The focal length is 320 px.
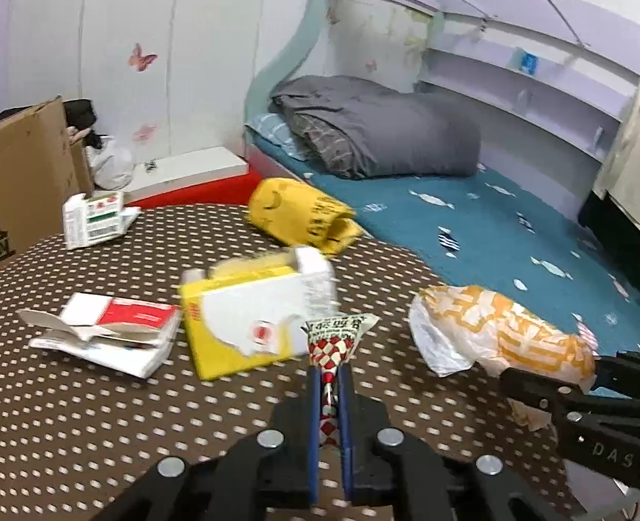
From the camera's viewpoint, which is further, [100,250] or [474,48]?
[474,48]

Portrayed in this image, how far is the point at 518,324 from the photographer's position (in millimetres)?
161

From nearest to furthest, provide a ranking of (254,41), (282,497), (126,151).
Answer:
(282,497), (126,151), (254,41)

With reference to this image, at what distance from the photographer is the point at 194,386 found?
0.174 metres

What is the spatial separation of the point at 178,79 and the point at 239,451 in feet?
4.930

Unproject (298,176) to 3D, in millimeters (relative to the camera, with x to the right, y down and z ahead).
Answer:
(-80, -321, 1188)

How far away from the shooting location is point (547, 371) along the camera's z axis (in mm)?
138

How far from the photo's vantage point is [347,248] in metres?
0.304

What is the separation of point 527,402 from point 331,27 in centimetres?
177.4

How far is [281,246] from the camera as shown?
29.4cm

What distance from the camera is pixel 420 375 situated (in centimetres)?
19.8

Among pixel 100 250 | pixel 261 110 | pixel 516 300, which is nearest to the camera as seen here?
pixel 100 250

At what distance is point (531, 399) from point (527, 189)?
1788 mm

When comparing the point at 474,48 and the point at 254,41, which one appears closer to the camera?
the point at 254,41

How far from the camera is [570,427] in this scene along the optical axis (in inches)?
3.41

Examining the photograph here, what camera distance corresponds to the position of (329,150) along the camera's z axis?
1.072 metres

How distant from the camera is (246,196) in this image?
51.21 inches

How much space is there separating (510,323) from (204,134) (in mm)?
1525

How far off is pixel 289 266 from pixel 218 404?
0.095 m

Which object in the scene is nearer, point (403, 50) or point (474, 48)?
point (474, 48)

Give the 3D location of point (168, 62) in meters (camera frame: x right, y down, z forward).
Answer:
(-0.643, -0.870, 1.070)

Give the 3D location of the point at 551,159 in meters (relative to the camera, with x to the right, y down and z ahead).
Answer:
(1.216, -0.575, 1.311)

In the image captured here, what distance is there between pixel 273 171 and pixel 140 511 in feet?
4.495
